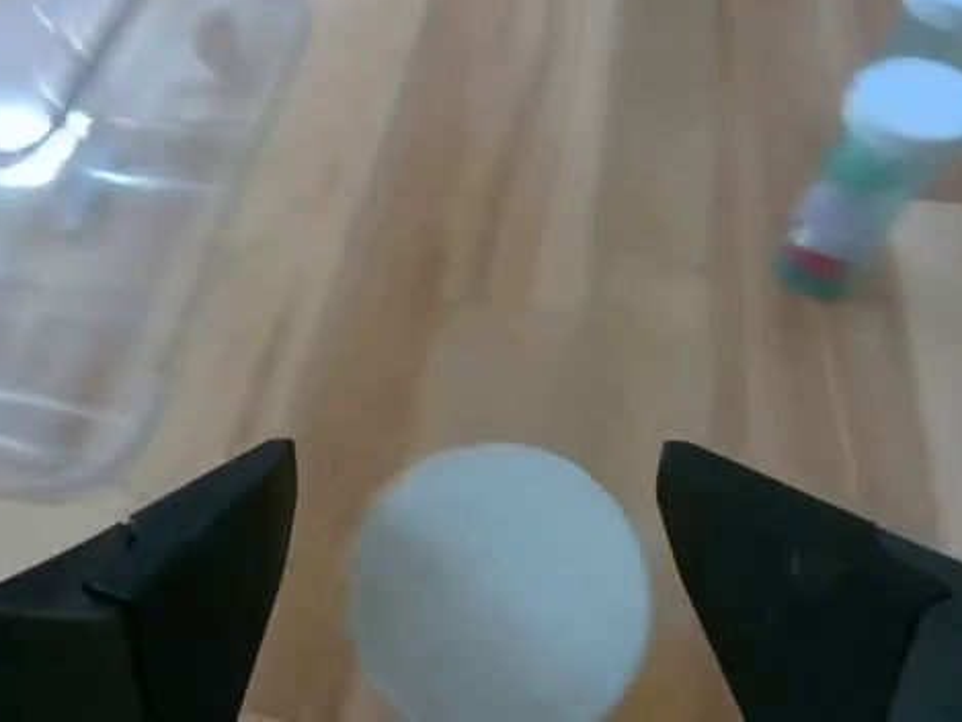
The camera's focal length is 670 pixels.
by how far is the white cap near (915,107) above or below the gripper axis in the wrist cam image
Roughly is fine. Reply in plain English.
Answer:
Aligning the fingers with the white cap near (915,107), as seen in the wrist camera, takes a vertical move of 6 cm up.
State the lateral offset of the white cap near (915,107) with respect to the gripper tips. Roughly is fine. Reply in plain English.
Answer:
The left/right gap between the gripper fingers and the white cap near (915,107) measures 10 cm right.
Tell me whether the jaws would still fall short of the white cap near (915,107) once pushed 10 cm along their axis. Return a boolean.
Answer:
false
